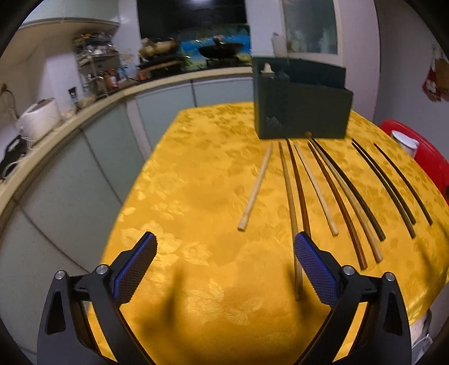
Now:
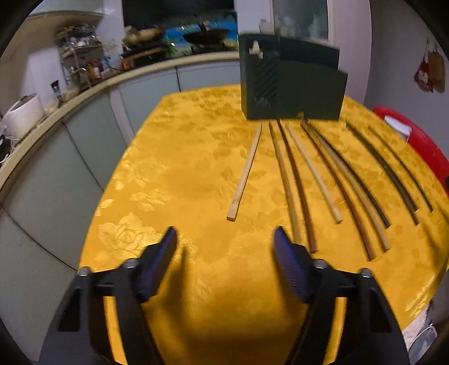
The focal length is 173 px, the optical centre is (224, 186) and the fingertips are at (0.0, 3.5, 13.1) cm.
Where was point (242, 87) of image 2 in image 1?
[255, 107]
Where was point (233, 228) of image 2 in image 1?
[243, 237]
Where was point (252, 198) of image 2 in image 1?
[260, 212]
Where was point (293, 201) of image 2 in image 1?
[295, 215]
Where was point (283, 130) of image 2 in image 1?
[292, 149]
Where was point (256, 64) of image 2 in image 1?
[267, 87]
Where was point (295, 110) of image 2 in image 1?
[303, 130]
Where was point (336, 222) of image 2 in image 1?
[333, 235]
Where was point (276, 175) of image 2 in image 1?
[282, 192]
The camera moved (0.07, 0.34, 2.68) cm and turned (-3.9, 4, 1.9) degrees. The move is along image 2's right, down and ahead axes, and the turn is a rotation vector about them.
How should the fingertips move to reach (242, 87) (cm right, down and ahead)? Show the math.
Same point in image 1: (255, 107)
Lens distortion: too large to triangulate
Depth by eye ≈ 28.2 cm
Right of the camera ≈ 3.5 cm
Down from the camera ≈ -18.3 cm
Offset = (right, down, depth) − fingertips = (3.5, -18.3, 28.2) − (0.0, 3.5, 13.1) = (3.5, -21.8, 15.1) cm
Would the fingertips close on that exact spot? no
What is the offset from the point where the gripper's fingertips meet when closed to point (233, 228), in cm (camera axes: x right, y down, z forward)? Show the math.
Same point in image 1: (243, 237)
Lens distortion: small
With the camera's turn undone = (243, 237) rotated by (3.9, -4, -1.9) degrees = (232, 224)
Shift in y = 224 − 228 = -4 px, too small to triangulate
Depth by eye ≈ 14.9 cm
Right of the camera = (x − centre x) × depth ÷ focal length = (233 − 224) × 14.9 ÷ 173 = 0.8 cm
Down from the camera = (y − centre y) × depth ÷ focal length = (228 − 186) × 14.9 ÷ 173 = 3.6 cm
Offset = (right, down, depth) − fingertips = (0.8, 3.6, 14.9) − (0.0, 3.5, 13.1) = (0.8, 0.1, 1.8) cm
Would the fingertips close on that exact spot? no
